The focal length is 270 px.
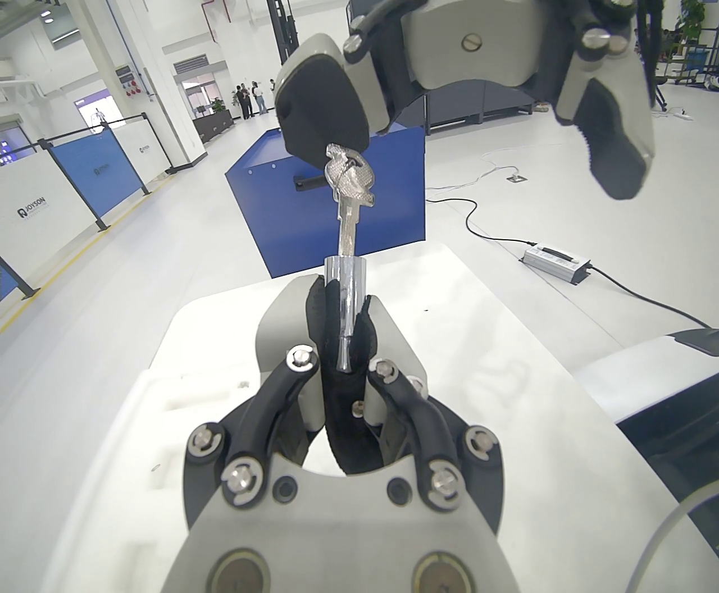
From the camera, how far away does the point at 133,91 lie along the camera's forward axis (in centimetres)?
444.6

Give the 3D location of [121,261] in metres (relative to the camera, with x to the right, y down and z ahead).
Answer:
(-2.114, -0.373, 2.460)

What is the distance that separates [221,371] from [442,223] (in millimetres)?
1890

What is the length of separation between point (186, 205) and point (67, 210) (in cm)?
134.0

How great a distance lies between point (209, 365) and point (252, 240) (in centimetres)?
200.0

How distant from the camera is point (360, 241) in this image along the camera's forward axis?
651mm

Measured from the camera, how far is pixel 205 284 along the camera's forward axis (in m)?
1.84

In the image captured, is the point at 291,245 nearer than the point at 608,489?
No

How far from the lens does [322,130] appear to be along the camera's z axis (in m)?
0.13

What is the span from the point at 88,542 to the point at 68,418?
1.45m

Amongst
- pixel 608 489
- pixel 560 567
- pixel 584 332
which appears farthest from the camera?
pixel 584 332

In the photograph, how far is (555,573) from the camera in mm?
186

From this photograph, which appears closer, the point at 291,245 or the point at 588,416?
the point at 588,416

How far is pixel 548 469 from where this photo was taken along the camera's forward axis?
9.55 inches

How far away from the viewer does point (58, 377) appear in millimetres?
1408

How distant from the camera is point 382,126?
146 millimetres

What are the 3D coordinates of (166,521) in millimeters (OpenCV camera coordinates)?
(-172, 214, 243)
